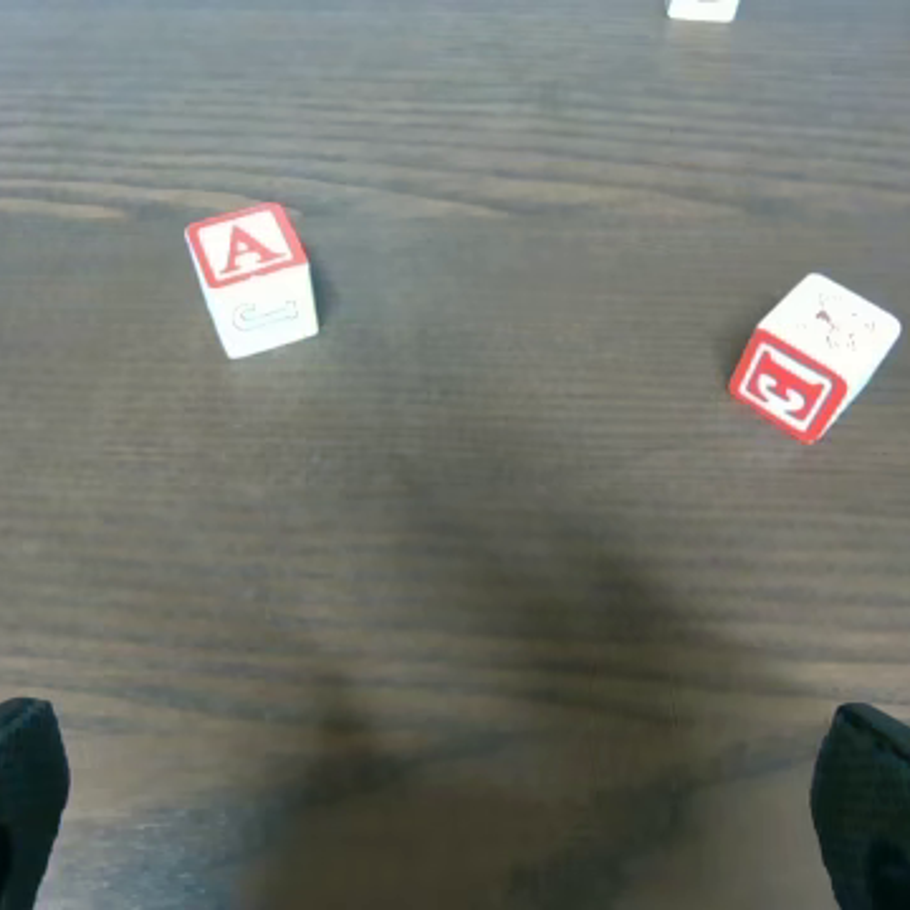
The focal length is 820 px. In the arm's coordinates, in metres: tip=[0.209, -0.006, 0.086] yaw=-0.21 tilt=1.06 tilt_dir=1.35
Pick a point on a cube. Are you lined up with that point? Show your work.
Cube: pixel (822, 339)
Spot straight below the gripper: (420, 873)
Error right in the picture ≈ 0.106 m
Error up in the picture ≈ 0.125 m
Picture right, in the arm's axes = (cos(yaw), sin(yaw)) = (cos(-0.21), sin(-0.21)) = (0.978, -0.208)
Picture up, in the arm's axes = (-sin(yaw), cos(yaw)) = (0.208, 0.978)
Move = error right × picture right + error up × picture up = 0.106 × (0.978, -0.208) + 0.125 × (0.208, 0.978) = (0.130, 0.100) m
Target = tip + move = (0.209, -0.006) + (0.130, 0.100) = (0.339, 0.094) m
Distance to move = √(0.130² + 0.100²) = 0.164 m
Lined up (within 0.02 m)? 0.164 ≥ 0.02, so no
